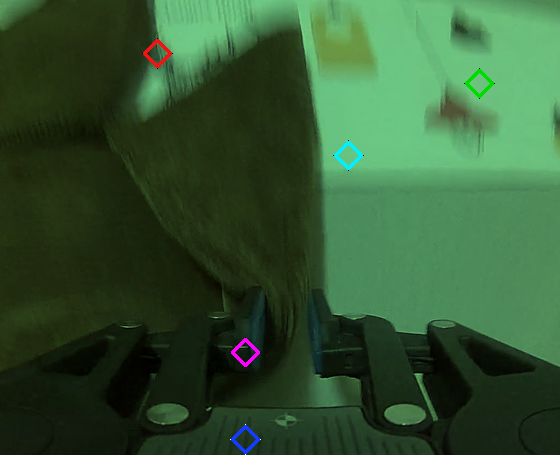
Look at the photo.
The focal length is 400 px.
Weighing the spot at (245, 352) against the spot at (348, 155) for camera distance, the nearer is the spot at (245, 352).
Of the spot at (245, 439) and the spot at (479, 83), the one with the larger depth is the spot at (479, 83).
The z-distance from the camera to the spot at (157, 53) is 36.0 centimeters.
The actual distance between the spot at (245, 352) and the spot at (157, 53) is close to 35.4 centimeters.
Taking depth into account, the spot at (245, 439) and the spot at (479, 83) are 40.6 centimeters apart.
